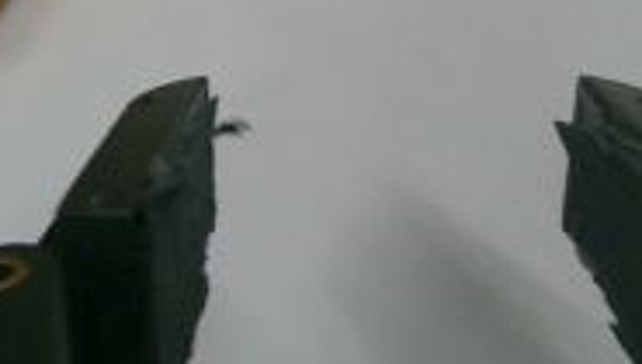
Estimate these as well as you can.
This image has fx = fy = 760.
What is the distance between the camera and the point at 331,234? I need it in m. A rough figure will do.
0.14 meters.

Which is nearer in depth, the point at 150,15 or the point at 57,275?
The point at 57,275.

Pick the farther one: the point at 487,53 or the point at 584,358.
The point at 487,53.

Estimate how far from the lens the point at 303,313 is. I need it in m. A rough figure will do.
0.13 meters.

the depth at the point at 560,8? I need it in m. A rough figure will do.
0.16 meters.

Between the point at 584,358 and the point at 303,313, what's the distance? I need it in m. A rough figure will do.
0.05 meters.

